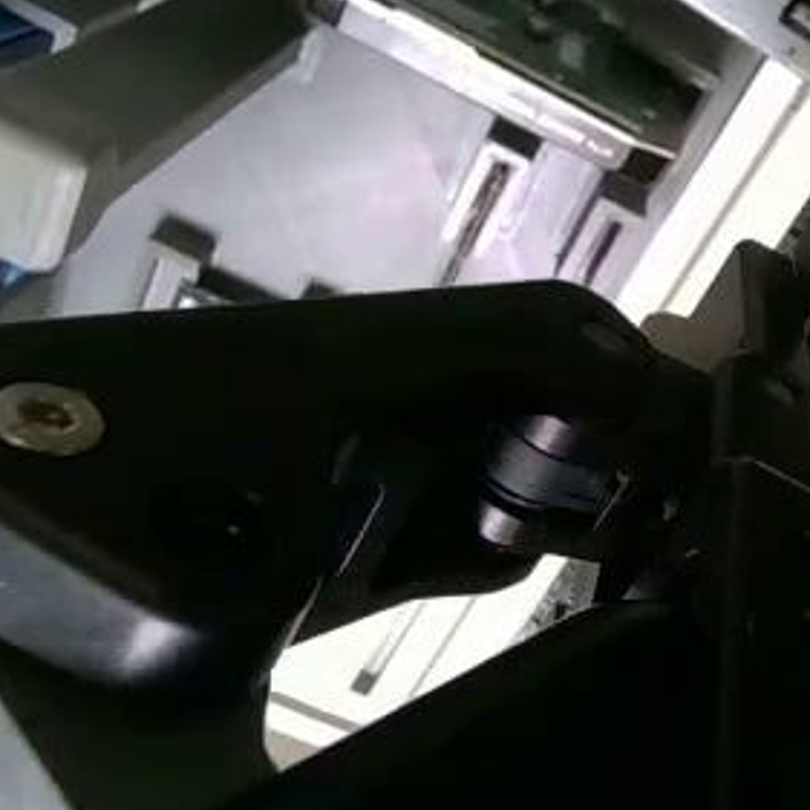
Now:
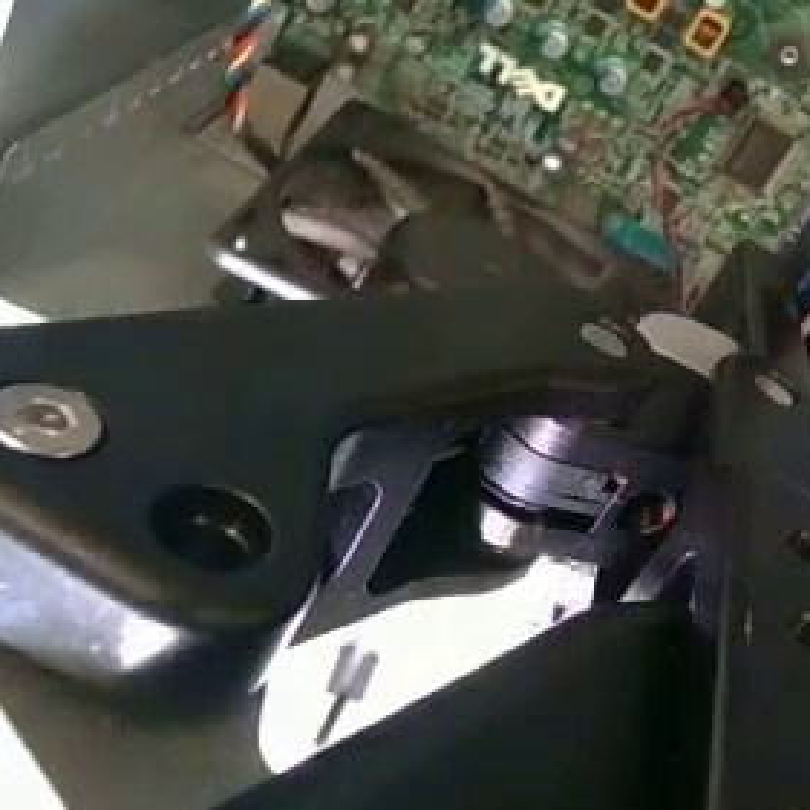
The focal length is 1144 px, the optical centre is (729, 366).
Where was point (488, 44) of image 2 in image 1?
out of view
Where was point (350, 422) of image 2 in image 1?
on the gripper
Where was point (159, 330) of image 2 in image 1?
on the gripper
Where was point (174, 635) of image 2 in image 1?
on the gripper
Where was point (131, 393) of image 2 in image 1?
on the gripper
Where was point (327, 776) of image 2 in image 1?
on the gripper
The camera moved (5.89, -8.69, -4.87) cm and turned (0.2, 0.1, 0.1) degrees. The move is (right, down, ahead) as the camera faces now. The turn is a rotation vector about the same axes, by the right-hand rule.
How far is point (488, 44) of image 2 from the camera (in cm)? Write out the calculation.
Match in image 1: out of view, so can't triangulate
Depth by eye ≈ 32.1 cm
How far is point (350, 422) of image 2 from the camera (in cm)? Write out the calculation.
Match in image 1: it moves with the camera, so can't triangulate
Depth by eye ≈ 8.5 cm
